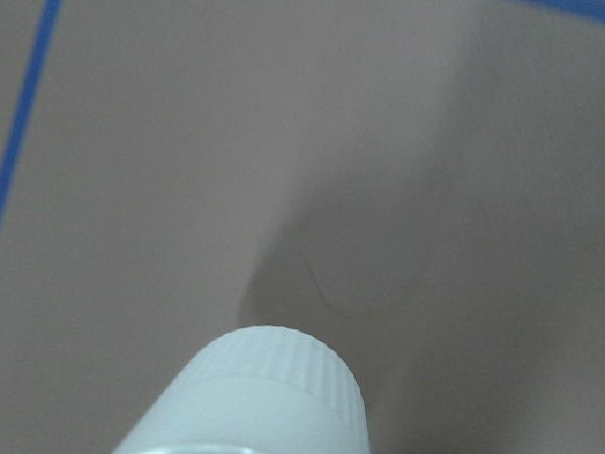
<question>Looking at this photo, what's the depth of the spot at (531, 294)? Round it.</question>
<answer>approx. 23 cm</answer>
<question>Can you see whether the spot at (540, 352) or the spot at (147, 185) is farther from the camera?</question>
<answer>the spot at (147, 185)</answer>
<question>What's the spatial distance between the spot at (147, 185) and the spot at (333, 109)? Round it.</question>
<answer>approx. 11 cm</answer>
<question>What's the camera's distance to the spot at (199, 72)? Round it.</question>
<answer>approx. 27 cm</answer>
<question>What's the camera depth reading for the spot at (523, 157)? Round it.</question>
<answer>approx. 23 cm</answer>
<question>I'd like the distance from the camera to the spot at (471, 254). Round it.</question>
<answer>approx. 24 cm</answer>
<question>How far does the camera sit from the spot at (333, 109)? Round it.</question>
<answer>approx. 26 cm</answer>
